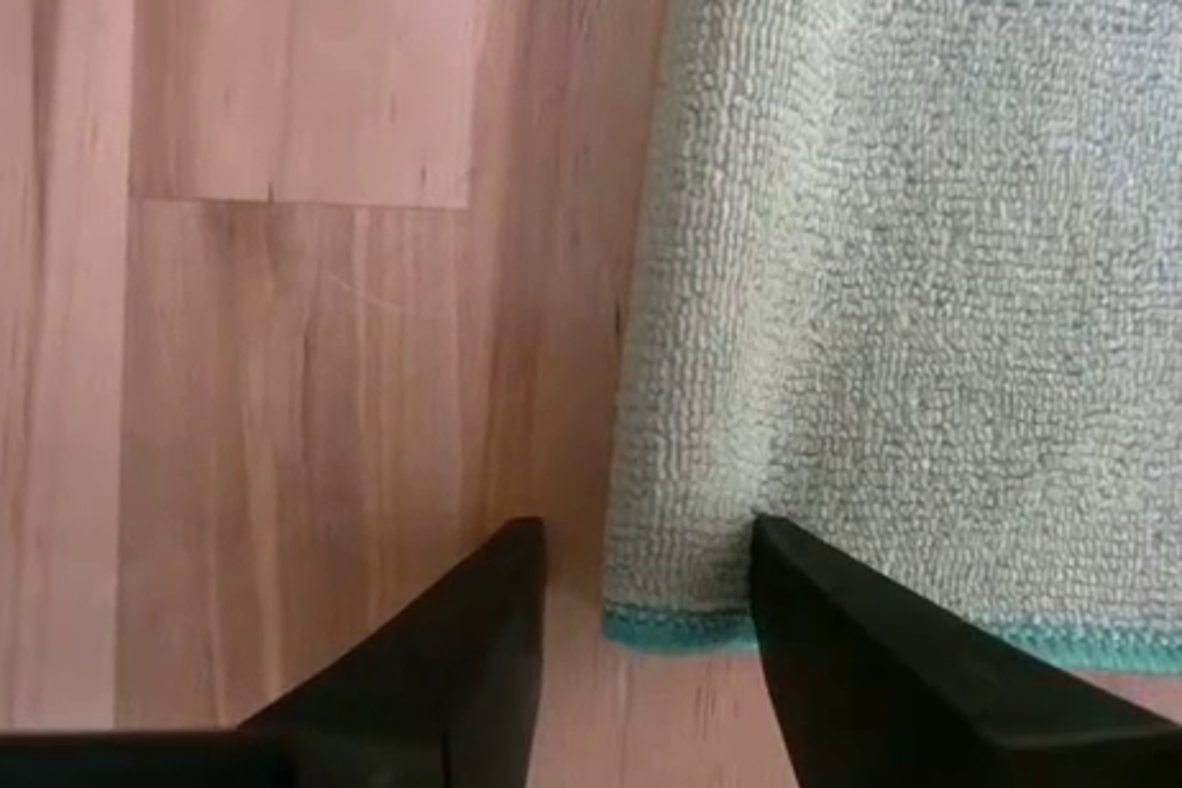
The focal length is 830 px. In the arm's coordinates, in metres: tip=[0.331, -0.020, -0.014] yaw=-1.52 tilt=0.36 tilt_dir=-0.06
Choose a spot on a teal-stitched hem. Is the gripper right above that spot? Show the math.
Teal-stitched hem: at (656, 630)
Where the gripper would land: (660, 557)
Error right in the picture ≈ -0.001 m
Error up in the picture ≈ -0.009 m
Picture right, in the arm's axes = (cos(yaw), sin(yaw)) = (cos(-1.52), sin(-1.52)) = (0.051, -0.999)
Picture up, in the arm's axes = (-sin(yaw), cos(yaw)) = (0.999, 0.051)
Move = error right * picture right + error up * picture up = -0.001 * (0.051, -0.999) + (-0.009) * (0.999, 0.051) = (-0.009, 0.001) m
New position = tip + move = (0.331, -0.020) + (-0.009, 0.001) = (0.322, -0.019) m
Length of the move = sqrt((-0.009)^2 + 0.001^2) = 0.009 m
Lined up (within 0.02 m)? 0.009 < 0.02, so yes
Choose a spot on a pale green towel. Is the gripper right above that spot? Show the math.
Pale green towel: at (1004, 351)
Where the gripper would land: (660, 557)
Error right in the picture ≈ 0.049 m
Error up in the picture ≈ 0.028 m
Picture right, in the arm's axes = (cos(yaw), sin(yaw)) = (cos(-1.52), sin(-1.52)) = (0.051, -0.999)
Picture up, in the arm's axes = (-sin(yaw), cos(yaw)) = (0.999, 0.051)
Move = error right * picture right + error up * picture up = 0.049 * (0.051, -0.999) + 0.028 * (0.999, 0.051) = (0.030, -0.048) m
New position = tip + move = (0.331, -0.020) + (0.030, -0.048) = (0.361, -0.068) m
Length of the move = sqrt(0.030^2 + (-0.048)^2) = 0.057 m
Lined up (within 0.02 m)? 0.057 >= 0.02, so no
